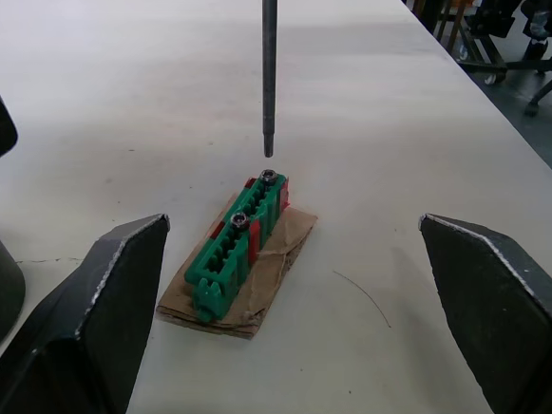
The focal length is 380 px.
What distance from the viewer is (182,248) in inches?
4.71

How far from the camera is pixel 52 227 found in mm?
124

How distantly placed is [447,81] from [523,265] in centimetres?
17.9

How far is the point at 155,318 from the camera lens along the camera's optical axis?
0.331ft

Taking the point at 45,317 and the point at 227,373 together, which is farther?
the point at 227,373

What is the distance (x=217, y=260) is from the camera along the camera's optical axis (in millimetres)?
97

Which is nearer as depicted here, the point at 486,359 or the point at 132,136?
the point at 486,359

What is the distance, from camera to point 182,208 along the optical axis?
13.3 cm

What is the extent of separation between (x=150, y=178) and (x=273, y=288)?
0.071 metres

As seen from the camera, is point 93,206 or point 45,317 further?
point 93,206

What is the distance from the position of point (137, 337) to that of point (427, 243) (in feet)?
0.245

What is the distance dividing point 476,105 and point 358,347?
0.156 metres

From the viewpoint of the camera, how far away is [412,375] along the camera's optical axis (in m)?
0.091

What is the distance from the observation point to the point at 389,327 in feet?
0.330

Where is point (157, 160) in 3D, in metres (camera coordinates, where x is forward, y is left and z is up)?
(0.154, 0.049, 0.019)

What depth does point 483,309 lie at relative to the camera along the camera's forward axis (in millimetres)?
74

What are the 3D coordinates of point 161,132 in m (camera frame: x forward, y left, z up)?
(0.171, 0.053, 0.034)

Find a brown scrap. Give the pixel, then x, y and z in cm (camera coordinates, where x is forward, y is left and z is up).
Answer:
[272,269], at (11.0, 0.1, -1.8)
